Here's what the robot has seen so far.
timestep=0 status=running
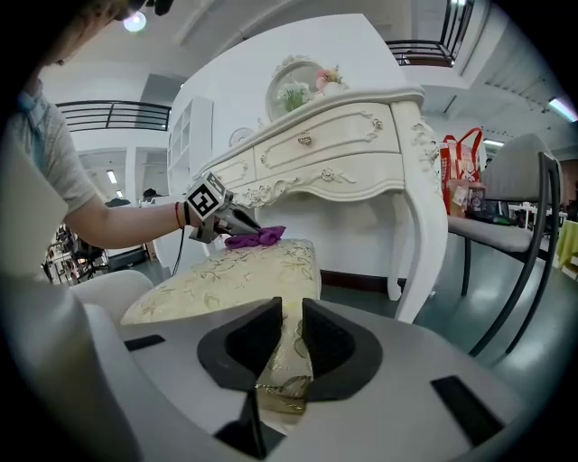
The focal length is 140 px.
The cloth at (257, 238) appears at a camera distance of 331 millimeters.
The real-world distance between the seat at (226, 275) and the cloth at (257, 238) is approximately 163 millimeters.
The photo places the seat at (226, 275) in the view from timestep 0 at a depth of 174 millimeters.
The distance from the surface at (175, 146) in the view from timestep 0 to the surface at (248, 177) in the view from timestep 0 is 1887 millimeters.
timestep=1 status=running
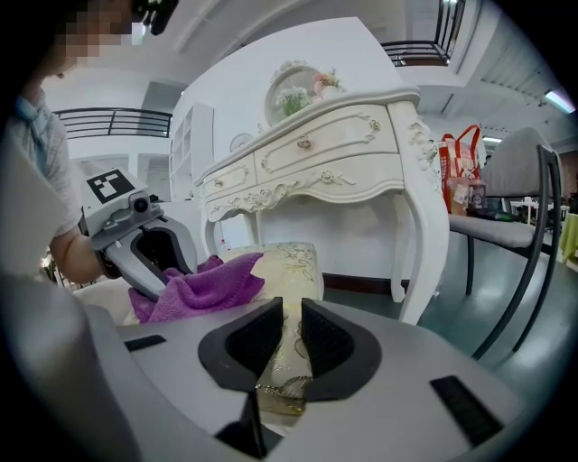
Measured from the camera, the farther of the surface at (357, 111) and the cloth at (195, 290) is the surface at (357, 111).
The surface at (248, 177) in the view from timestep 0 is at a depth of 446 millimeters.
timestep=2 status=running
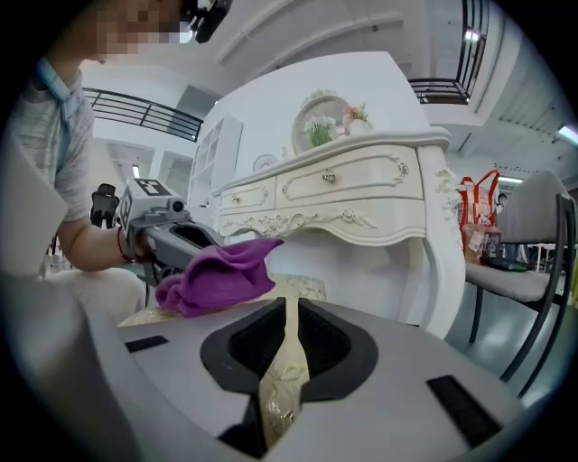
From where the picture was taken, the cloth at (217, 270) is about 102 millimeters away.
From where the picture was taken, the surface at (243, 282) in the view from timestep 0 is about 153 millimeters away.
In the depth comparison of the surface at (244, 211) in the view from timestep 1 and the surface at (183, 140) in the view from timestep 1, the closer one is the surface at (244, 211) in the view from timestep 1.
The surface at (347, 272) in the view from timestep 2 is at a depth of 707 millimeters.
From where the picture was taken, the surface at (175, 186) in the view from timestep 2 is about 3148 millimeters away.
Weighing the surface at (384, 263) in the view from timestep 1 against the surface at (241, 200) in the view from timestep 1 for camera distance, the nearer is the surface at (241, 200) in the view from timestep 1.
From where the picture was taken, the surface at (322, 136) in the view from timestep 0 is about 273 millimeters away.
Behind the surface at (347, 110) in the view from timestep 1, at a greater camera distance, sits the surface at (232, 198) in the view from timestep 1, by 281 millimeters.
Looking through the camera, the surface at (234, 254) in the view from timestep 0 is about 272 millimeters away.
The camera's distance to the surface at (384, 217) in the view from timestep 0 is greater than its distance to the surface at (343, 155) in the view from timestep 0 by 341 millimeters.
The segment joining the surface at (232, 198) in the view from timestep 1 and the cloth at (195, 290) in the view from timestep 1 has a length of 484 millimeters.
